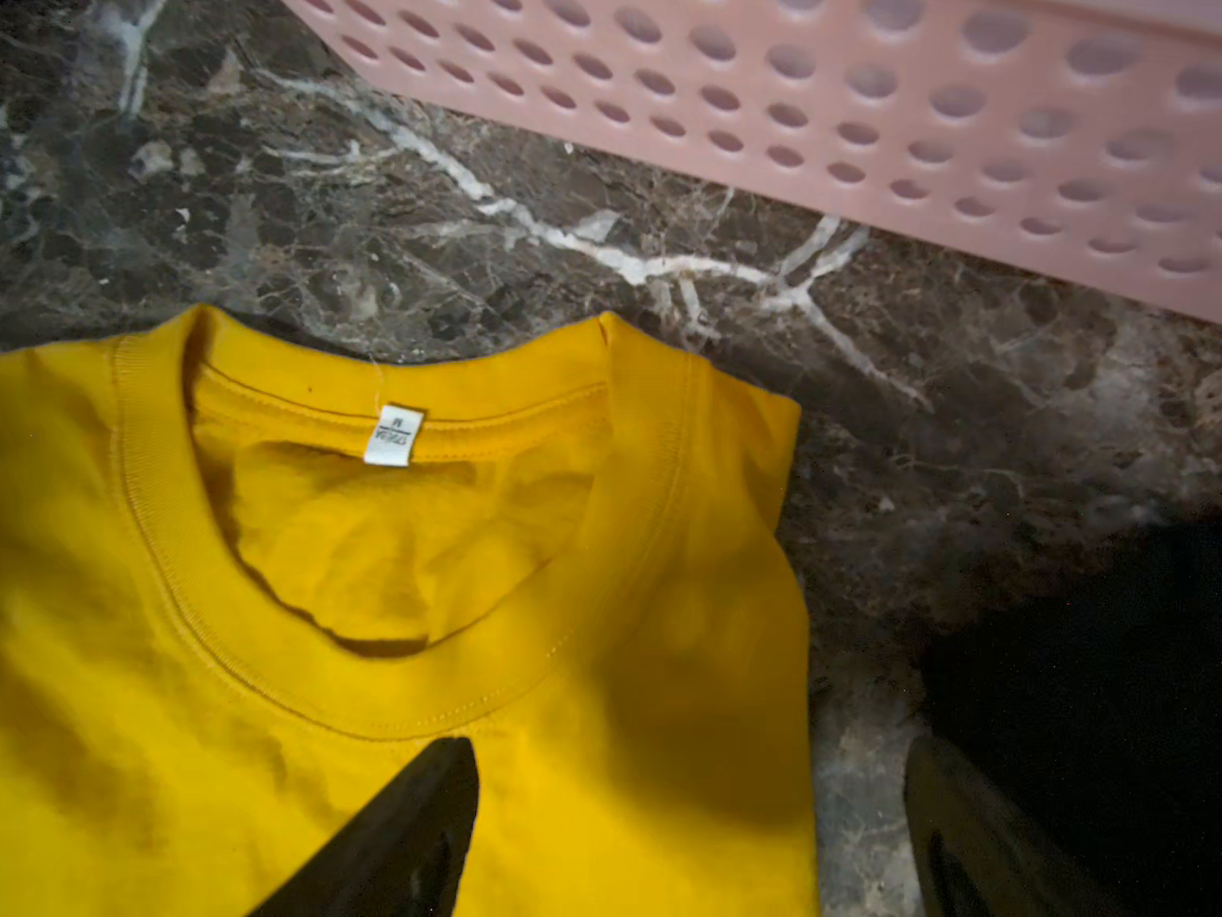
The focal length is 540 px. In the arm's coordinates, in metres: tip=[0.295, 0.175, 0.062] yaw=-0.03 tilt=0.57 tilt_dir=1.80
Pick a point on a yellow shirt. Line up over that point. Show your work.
Yellow shirt: pixel (341, 624)
Where the gripper would land: (708, 689)
Gap right in the image: about -0.099 m
Gap up in the image: about 0.010 m
Image right, in the arm's axes = (cos(yaw), sin(yaw)) = (cos(-0.03), sin(-0.03)) = (1.000, -0.030)
Image up, in the arm's axes = (-sin(yaw), cos(yaw)) = (0.030, 1.000)
Move = gap right * image right + gap up * image up = -0.099 * (1.000, -0.030) + 0.010 * (0.030, 1.000) = (-0.099, 0.013) m
Target = tip + move = (0.295, 0.175) + (-0.099, 0.013) = (0.196, 0.188) m
Distance to move = sqrt((-0.099)^2 + 0.013^2) = 0.100 m
Lined up to begin with (within 0.02 m)? 0.100 >= 0.02, so no
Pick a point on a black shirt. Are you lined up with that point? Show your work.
Black shirt: pixel (1208, 664)
Where the gripper would land: (708, 689)
Gap right in the image: about 0.110 m
Gap up in the image: about 0.011 m
Image right, in the arm's axes = (cos(yaw), sin(yaw)) = (cos(-0.03), sin(-0.03)) = (1.000, -0.030)
Image up, in the arm's axes = (-sin(yaw), cos(yaw)) = (0.030, 1.000)
Move = gap right * image right + gap up * image up = 0.110 * (1.000, -0.030) + 0.011 * (0.030, 1.000) = (0.110, 0.008) m
Target = tip + move = (0.295, 0.175) + (0.110, 0.008) = (0.405, 0.183) m
Distance to move = sqrt(0.110^2 + 0.008^2) = 0.110 m
Lined up (within 0.02 m)? 0.110 >= 0.02, so no
